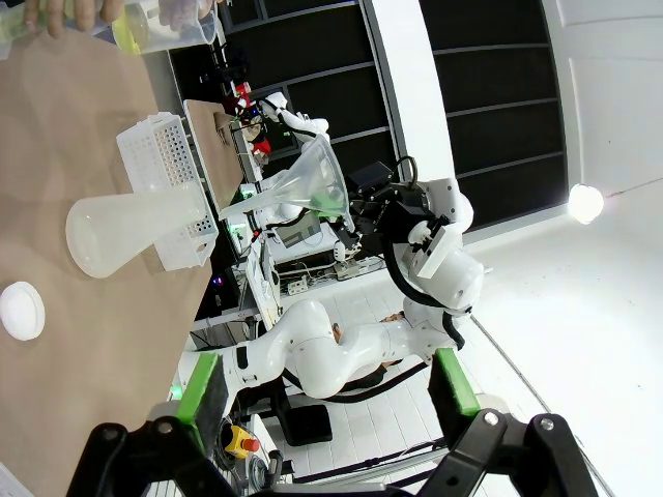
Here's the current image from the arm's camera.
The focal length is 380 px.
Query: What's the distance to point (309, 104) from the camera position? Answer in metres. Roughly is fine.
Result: 3.99
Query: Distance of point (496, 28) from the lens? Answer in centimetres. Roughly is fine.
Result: 374
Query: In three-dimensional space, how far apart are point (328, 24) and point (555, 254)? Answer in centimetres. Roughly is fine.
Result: 380
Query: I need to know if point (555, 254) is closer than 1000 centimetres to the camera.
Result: Yes.
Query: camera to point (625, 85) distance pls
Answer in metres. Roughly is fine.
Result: 3.06
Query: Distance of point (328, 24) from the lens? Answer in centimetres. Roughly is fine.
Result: 358
